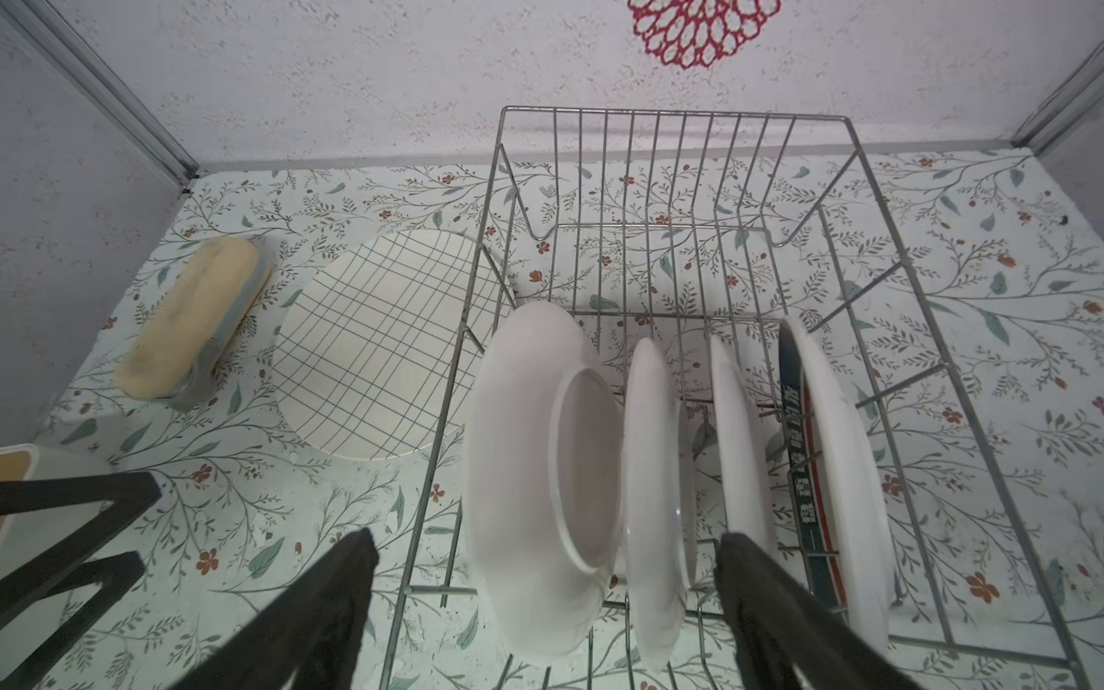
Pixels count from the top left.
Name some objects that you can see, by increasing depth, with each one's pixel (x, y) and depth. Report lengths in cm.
white plate: [859, 518], 15.3 cm
white plate: [746, 485], 17.3 cm
white plate: [660, 544], 17.8 cm
white plate: [541, 521], 18.6 cm
beige sponge brush: [172, 361], 36.5 cm
white plate: [362, 356], 39.8 cm
metal wire dish rack: [677, 229], 45.5 cm

